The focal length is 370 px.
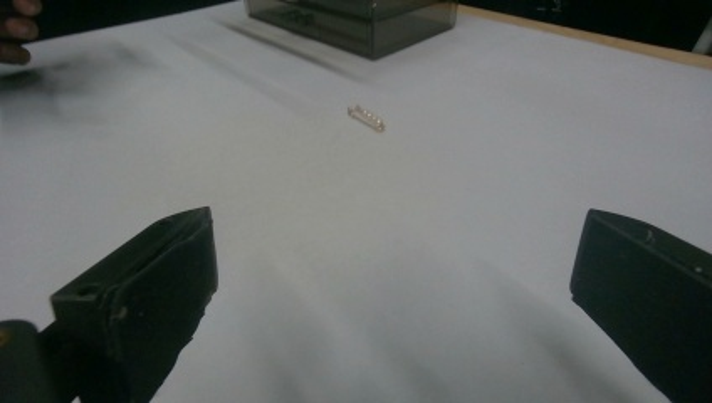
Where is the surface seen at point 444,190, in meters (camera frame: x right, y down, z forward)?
(0.051, -0.006, 0.208)

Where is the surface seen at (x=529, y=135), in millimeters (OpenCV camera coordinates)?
(118, -45, 247)

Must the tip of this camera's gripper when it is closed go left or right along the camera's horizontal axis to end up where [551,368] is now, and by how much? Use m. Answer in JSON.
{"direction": "right", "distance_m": 0.063}

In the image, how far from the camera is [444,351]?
13.9 cm

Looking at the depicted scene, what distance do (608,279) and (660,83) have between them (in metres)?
0.314

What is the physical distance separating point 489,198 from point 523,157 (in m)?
0.050

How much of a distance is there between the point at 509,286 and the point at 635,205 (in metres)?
0.095

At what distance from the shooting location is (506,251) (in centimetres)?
17.4

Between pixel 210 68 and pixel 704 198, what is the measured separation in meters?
0.386

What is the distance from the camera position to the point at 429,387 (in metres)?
0.129

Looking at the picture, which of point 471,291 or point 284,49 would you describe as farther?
point 284,49

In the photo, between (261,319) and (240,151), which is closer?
(261,319)

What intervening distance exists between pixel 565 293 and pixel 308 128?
0.188 metres

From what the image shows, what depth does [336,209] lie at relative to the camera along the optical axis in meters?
0.200

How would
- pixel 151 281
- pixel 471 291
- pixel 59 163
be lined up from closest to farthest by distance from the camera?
1. pixel 151 281
2. pixel 471 291
3. pixel 59 163

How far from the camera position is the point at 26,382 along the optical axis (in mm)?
47

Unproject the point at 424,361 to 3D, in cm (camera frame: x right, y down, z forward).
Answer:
(2.6, 6.0, 13.6)

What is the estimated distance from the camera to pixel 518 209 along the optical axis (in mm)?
195

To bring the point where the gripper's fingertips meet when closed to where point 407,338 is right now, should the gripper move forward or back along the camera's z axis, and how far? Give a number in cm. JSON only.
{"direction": "forward", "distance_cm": 3.1}

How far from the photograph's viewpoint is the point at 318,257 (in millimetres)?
175

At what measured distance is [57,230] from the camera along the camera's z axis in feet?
0.639

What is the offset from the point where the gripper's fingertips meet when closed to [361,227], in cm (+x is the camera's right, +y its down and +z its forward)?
(-0.5, 0.7, 7.7)

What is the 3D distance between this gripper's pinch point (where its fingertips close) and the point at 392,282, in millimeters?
59

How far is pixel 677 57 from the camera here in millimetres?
331

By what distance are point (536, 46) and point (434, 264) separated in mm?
308

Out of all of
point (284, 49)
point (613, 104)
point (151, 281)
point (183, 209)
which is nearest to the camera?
point (151, 281)
